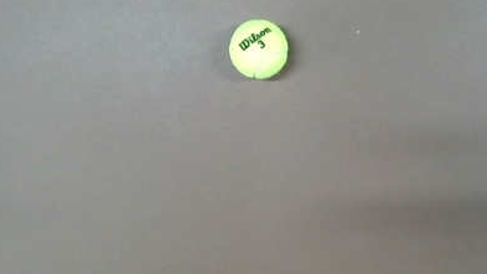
Give me the depth of the ball at 259,44.
Answer: 542 mm
Would the ball at 259,44 make it through a 40 mm-wide passage?
Answer: no
